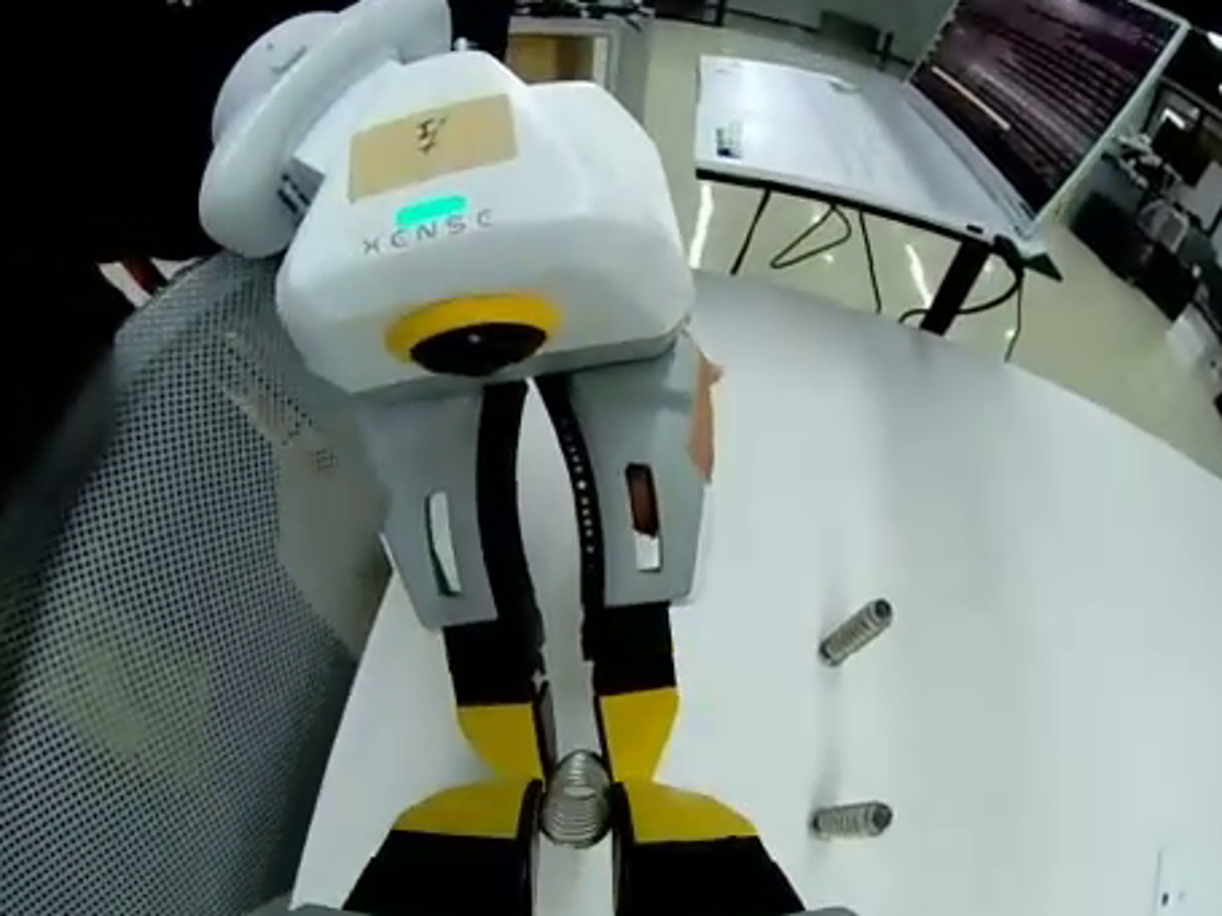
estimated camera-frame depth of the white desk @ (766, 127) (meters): 0.324
